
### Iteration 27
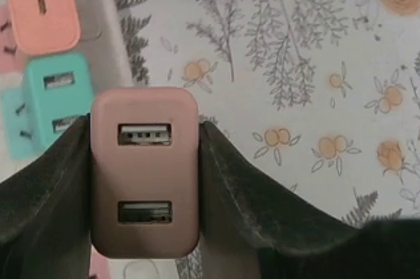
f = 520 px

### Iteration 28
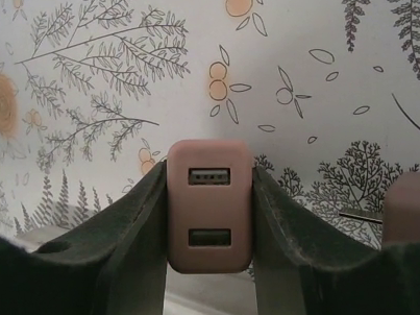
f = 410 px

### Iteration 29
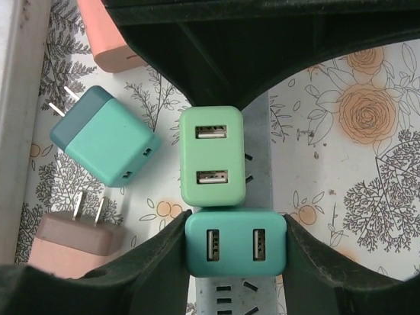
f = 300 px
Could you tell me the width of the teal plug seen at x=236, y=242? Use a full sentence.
To grasp the teal plug seen at x=236, y=242, the gripper must open about 2.7 centimetres.
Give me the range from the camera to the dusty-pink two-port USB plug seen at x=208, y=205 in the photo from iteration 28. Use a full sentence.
The dusty-pink two-port USB plug seen at x=208, y=205 in the photo from iteration 28 appears at a camera distance of 12.1 centimetres.
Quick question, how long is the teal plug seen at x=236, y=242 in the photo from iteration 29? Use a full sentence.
The longest side of the teal plug seen at x=236, y=242 in the photo from iteration 29 is approximately 4.0 centimetres.
